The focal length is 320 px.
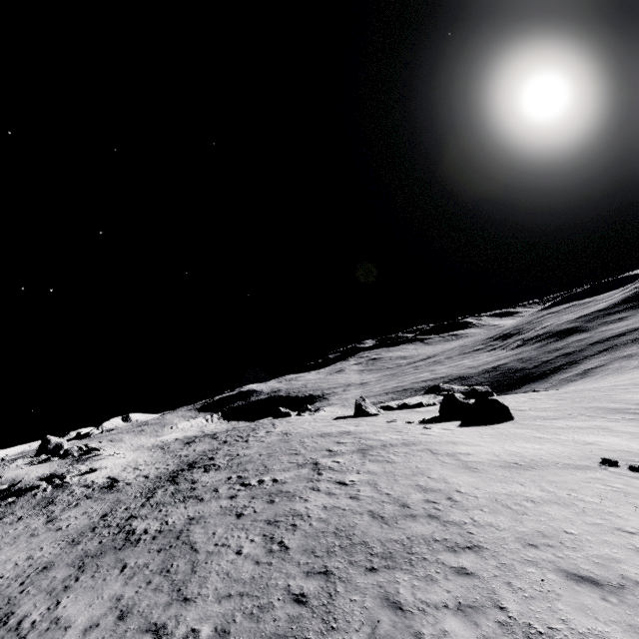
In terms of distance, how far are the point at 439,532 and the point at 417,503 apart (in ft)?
7.21

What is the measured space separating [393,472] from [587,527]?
7954mm

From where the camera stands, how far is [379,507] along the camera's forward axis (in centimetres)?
1212

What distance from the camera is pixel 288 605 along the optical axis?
315 inches

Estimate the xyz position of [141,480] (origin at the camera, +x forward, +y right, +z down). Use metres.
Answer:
(30.02, -16.74, 15.15)

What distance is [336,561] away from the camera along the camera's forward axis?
9.34 metres

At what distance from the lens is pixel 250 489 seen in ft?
58.6

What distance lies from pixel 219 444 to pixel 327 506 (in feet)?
90.9

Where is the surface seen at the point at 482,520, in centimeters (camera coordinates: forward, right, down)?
(979, 500, 616)

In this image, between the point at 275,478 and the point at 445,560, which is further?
the point at 275,478

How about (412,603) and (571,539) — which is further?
(571,539)

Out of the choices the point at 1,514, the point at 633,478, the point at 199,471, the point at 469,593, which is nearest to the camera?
the point at 469,593

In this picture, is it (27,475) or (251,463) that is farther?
(27,475)

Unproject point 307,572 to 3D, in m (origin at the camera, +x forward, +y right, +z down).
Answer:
(9.15, -0.36, 7.25)

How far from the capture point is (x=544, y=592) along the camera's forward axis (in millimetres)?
6652

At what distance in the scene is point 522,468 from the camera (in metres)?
13.9

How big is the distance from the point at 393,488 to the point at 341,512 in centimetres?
261

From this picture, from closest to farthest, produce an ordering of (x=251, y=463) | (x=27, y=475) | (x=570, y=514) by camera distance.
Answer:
(x=570, y=514)
(x=251, y=463)
(x=27, y=475)

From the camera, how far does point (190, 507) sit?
17797mm

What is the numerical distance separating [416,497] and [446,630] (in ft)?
20.3

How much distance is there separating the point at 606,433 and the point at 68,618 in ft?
93.5

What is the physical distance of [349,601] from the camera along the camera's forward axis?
7.66 m

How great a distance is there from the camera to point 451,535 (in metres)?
9.34
